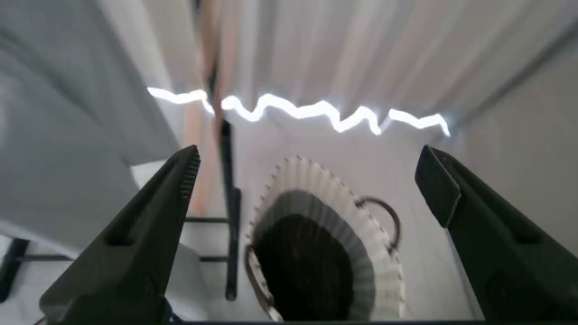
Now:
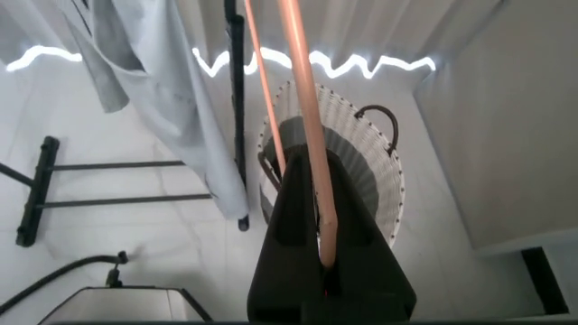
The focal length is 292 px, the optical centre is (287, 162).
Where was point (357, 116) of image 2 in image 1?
[357, 204]
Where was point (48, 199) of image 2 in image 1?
[28, 251]
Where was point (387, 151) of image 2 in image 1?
[387, 248]
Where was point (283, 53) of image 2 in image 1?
[289, 101]
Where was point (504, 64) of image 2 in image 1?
[523, 142]
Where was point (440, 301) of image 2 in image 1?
out of view
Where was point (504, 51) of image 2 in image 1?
[523, 127]
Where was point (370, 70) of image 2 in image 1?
[379, 126]
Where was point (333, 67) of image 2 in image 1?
[341, 119]
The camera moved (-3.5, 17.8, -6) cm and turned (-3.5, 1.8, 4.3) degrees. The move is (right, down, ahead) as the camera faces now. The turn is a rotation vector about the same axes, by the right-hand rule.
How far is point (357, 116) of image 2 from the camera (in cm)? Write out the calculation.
Match in image 1: (357, 204)
Lens distortion: small
With the camera's turn undone = (357, 204) rotated by (3.5, -1.8, -4.3) degrees = (349, 181)
Shift in y = 181 - 116 = 65 px
Pixels from centre = 181 - 162 = 19 px
Depth = (focal length · move down - pixels from centre · move ahead) / shift = (292 · 17.8 - 19 · (-6)) / 65 = (5197.6 - (-114)) / 65 = 5311.6 / 65 = 81.7 cm
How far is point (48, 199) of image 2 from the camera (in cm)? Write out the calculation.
Match in image 1: (28, 251)
Lens distortion: too large to triangulate
Estimated depth ≈ 102.5 cm
